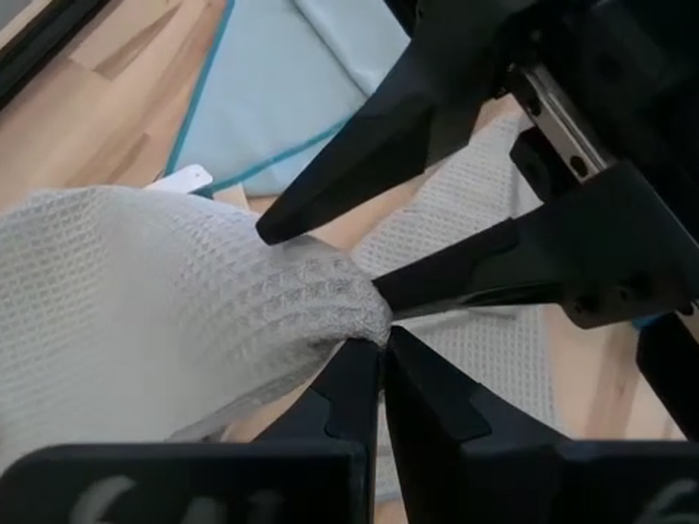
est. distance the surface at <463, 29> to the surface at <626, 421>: 43cm
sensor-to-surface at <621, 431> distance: 42cm
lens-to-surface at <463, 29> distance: 11cm
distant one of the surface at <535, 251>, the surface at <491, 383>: the surface at <491, 383>
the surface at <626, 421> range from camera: 42cm
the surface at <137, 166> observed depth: 37cm
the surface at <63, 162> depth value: 35cm
